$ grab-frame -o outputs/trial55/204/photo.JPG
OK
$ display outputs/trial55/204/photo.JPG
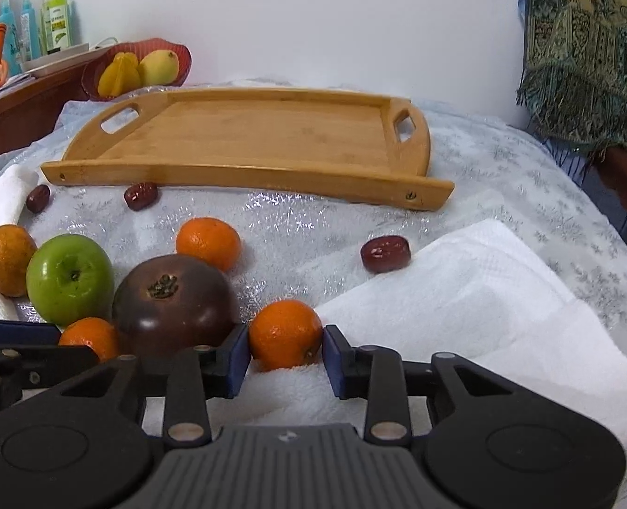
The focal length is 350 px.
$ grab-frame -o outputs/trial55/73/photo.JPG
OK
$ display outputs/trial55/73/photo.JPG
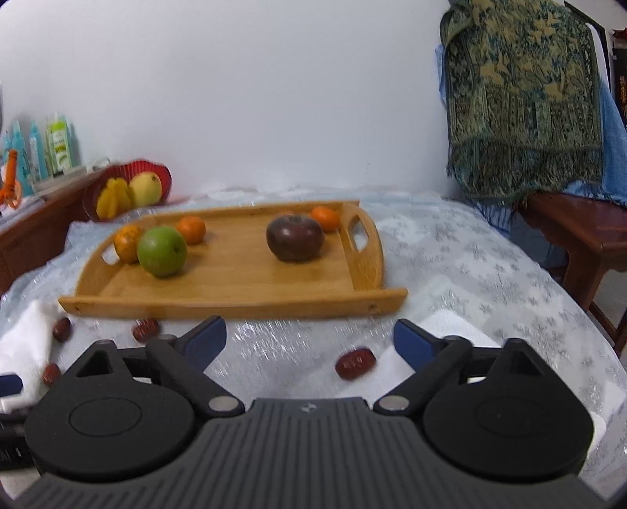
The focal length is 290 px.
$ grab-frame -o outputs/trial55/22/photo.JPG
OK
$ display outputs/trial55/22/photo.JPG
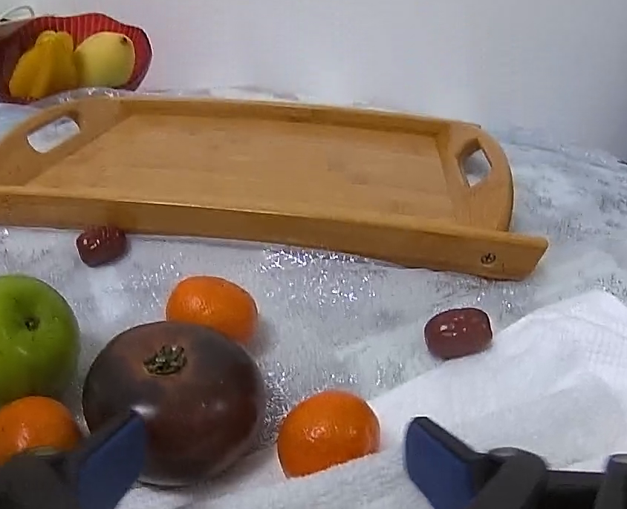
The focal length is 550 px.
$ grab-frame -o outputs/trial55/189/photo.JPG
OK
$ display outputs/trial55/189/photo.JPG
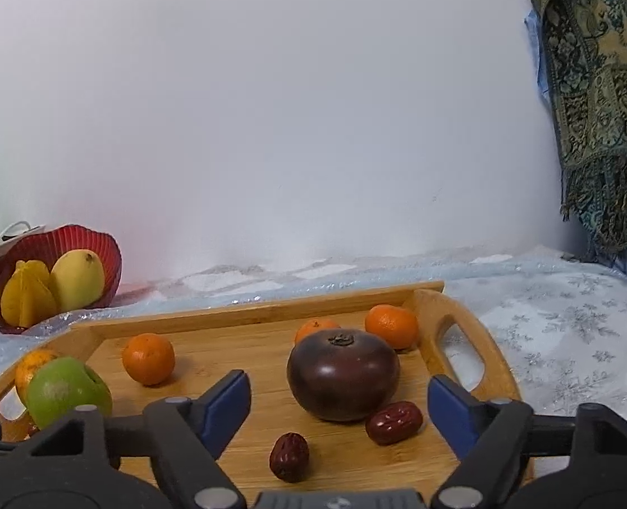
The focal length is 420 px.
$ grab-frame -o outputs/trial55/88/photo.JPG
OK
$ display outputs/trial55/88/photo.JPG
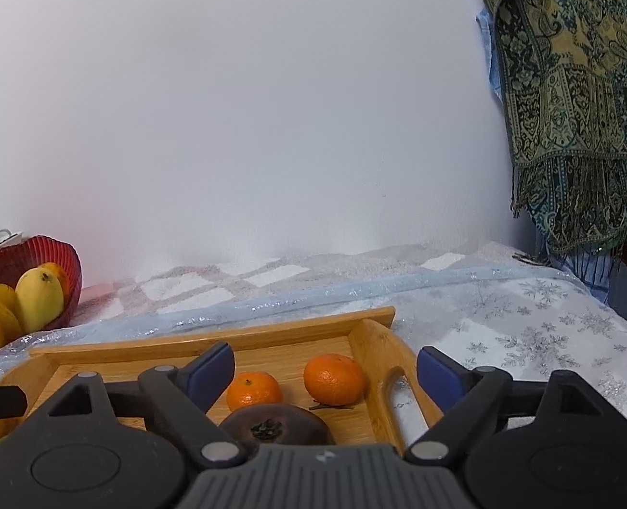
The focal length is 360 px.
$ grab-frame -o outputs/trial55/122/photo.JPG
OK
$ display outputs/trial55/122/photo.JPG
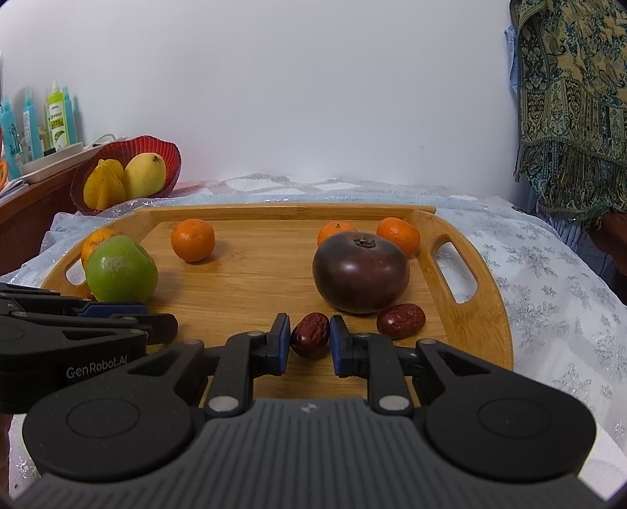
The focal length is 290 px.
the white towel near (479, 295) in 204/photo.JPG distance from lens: 0.188 m
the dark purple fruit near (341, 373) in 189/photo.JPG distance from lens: 0.216 m
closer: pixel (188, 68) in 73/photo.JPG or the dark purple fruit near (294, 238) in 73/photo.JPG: the dark purple fruit near (294, 238) in 73/photo.JPG
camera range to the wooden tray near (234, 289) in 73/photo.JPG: 0.292 m
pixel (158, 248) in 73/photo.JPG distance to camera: 0.288 m
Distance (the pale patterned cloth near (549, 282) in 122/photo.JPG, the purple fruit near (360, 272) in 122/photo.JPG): 0.228 m
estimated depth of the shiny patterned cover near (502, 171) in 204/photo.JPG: 0.340 m
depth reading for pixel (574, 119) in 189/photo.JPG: 0.552 m
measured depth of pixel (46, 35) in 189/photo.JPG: 0.601 m
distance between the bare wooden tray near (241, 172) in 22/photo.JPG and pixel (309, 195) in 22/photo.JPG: 0.062 m
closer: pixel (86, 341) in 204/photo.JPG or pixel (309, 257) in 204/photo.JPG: pixel (86, 341) in 204/photo.JPG
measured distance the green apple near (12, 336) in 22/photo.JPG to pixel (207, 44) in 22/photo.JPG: 0.718 m
